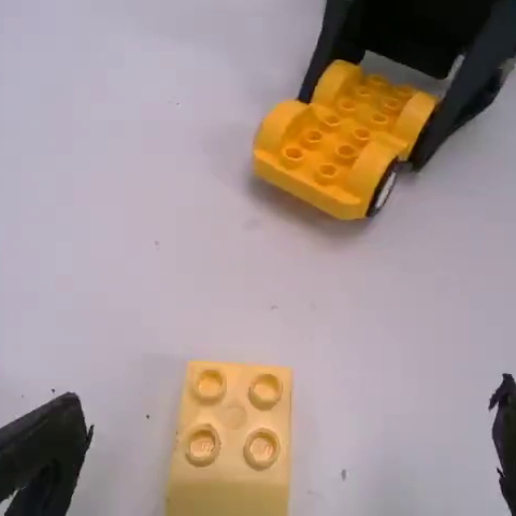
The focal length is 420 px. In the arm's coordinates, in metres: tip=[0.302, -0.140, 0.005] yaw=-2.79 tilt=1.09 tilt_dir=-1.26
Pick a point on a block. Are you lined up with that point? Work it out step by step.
Block: pixel (228, 498)
Going straight down, the gripper lands at: (284, 441)
Gap right in the picture ~ -0.015 m
Gap up in the picture ~ -0.014 m
Picture right, in the arm's axes = (cos(yaw), sin(yaw)) = (cos(-2.79), sin(-2.79)) = (-0.939, -0.344)
Picture up, in the arm's axes = (-sin(yaw), cos(yaw)) = (0.344, -0.939)
Move = gap right * picture right + gap up * picture up = -0.015 * (-0.939, -0.344) + (-0.014) * (0.344, -0.939) = (0.009, 0.018) m
Target = tip + move = (0.302, -0.140) + (0.009, 0.018) = (0.311, -0.122) m
Distance to move = sqrt(0.009**2 + 0.018**2) = 0.02012 m
Lined up (within 0.02 m)? 0.02012 >= 0.02, so no
